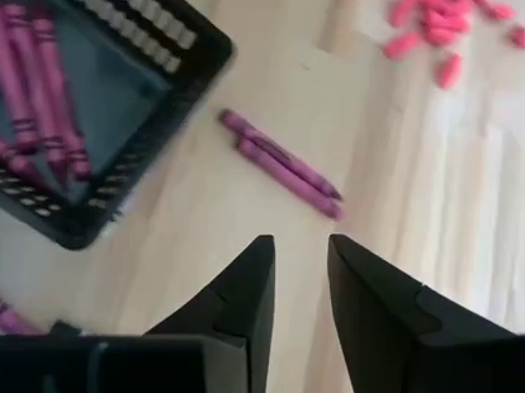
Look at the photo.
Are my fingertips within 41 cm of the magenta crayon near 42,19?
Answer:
yes
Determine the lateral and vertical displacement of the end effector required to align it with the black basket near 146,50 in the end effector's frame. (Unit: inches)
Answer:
2.9 in left and 1.7 in up
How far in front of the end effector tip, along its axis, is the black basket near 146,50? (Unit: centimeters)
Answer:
12.8 cm
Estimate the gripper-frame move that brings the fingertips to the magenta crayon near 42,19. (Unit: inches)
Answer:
4.8 in left, 2.3 in up and 4.7 in forward
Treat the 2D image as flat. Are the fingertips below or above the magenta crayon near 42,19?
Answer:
below
